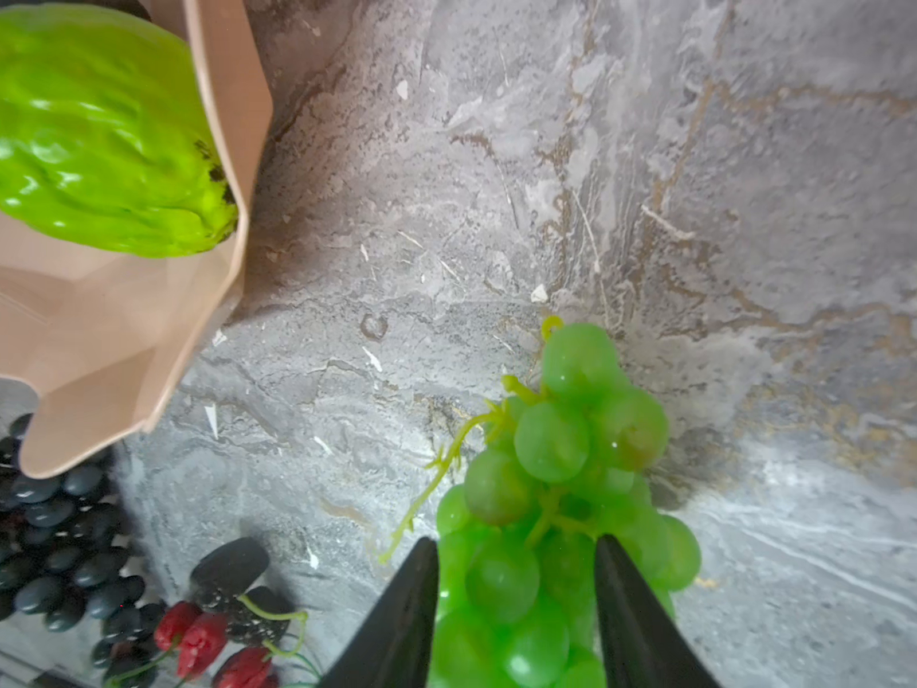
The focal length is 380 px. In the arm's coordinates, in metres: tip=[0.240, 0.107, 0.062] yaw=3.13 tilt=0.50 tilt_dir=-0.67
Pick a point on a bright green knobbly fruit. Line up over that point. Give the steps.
Bright green knobbly fruit: pixel (108, 173)
Going straight down, the gripper lands at: (566, 462)
Error right in the image ≈ -0.125 m
Error up in the image ≈ 0.092 m
Image right, in the arm's axes = (cos(yaw), sin(yaw)) = (cos(3.13), sin(3.13)) = (-1.000, 0.012)
Image up, in the arm's axes = (-sin(yaw), cos(yaw)) = (-0.012, -1.000)
Move = error right × image right + error up × image up = -0.125 × (-1.000, 0.012) + 0.092 × (-0.012, -1.000) = (0.124, -0.093) m
New position = tip + move = (0.240, 0.107) + (0.124, -0.093) = (0.364, 0.014) m
Length of the move = √(0.124² + (-0.093)²) = 0.155 m
Lined up already (within 0.02 m)? 0.155 ≥ 0.02, so no
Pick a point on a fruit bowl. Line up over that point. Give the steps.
Fruit bowl: pixel (101, 319)
Going straight down, the gripper lands at: (566, 462)
Error right in the image ≈ -0.222 m
Error up in the image ≈ 0.042 m
Image right, in the arm's axes = (cos(yaw), sin(yaw)) = (cos(3.13), sin(3.13)) = (-1.000, 0.012)
Image up, in the arm's axes = (-sin(yaw), cos(yaw)) = (-0.012, -1.000)
Move = error right × image right + error up × image up = -0.222 × (-1.000, 0.012) + 0.042 × (-0.012, -1.000) = (0.221, -0.045) m
New position = tip + move = (0.240, 0.107) + (0.221, -0.045) = (0.461, 0.062) m
Length of the move = √(0.221² + (-0.045)²) = 0.226 m
Lined up already (within 0.02 m)? 0.226 ≥ 0.02, so no
